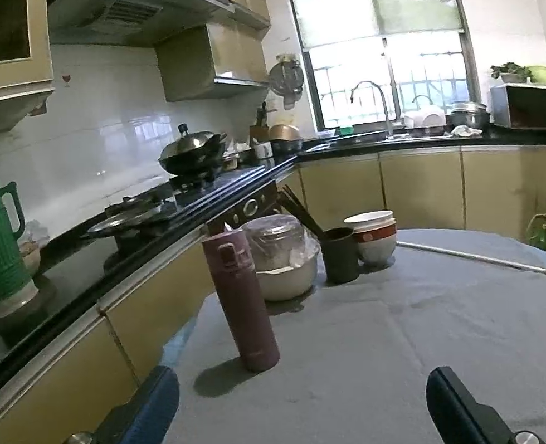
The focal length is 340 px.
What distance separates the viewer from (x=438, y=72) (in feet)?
6.437

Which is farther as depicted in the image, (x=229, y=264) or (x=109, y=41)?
(x=109, y=41)

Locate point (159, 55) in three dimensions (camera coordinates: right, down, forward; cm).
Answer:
(-59.6, -88.4, 156.6)

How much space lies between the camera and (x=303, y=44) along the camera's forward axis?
2179 mm

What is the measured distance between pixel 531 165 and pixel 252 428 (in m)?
1.699

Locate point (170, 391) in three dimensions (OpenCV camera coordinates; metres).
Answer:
(-0.035, 0.054, 0.099)

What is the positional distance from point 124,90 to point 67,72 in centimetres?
33.2

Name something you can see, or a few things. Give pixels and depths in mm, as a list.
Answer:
- counter [78,274]: 660 mm
- thin rod [485,260]: 637 mm
- round table [413,396]: 361 mm
- maroon flask [243,307]: 457 mm
- white pot [284,274]: 635 mm

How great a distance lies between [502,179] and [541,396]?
1.437 m

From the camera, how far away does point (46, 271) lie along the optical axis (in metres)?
0.779

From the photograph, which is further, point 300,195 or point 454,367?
point 300,195

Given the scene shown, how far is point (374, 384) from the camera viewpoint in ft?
1.320

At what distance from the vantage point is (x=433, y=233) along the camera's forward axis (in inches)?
32.83

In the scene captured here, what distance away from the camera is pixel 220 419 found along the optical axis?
400 mm

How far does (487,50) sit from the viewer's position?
1686 mm

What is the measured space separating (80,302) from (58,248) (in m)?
0.601

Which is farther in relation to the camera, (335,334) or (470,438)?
(335,334)

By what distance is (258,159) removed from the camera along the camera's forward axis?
1.957 metres
